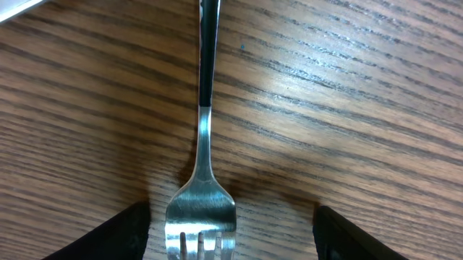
Operator: the move, not forward, that aims the claw at the metal fork at [201, 180] (cm)? Tell me briefly.
Robot: 1.1 cm left and 1.7 cm up, roughly.
